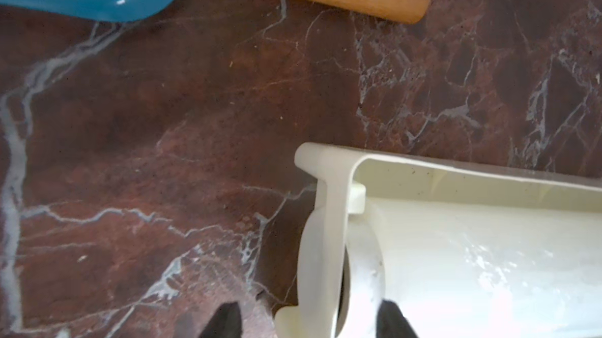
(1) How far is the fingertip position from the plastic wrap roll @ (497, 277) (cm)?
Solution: Around 7.7cm.
